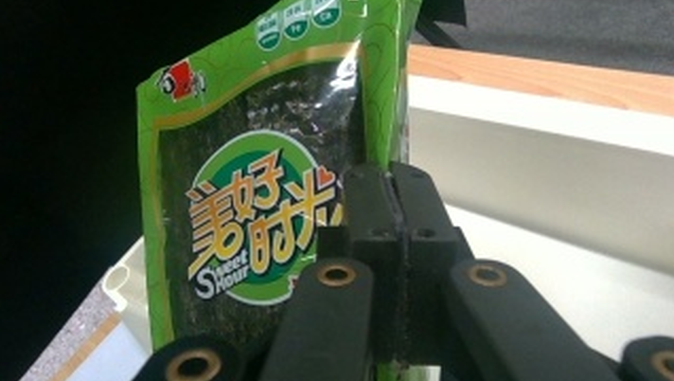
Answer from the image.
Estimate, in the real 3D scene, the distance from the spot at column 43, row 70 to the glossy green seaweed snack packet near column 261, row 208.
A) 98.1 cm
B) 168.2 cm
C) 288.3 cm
A
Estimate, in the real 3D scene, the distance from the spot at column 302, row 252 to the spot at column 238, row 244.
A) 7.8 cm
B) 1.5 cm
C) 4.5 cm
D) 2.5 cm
D
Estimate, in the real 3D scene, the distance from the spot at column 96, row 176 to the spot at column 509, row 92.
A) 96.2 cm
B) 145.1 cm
A
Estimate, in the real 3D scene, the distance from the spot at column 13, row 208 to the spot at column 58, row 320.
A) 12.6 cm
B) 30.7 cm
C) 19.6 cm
B
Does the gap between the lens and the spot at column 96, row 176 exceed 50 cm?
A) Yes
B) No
A
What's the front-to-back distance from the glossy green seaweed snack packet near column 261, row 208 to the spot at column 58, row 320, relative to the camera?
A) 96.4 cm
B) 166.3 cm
A
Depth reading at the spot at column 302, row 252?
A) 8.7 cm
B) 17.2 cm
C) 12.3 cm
C
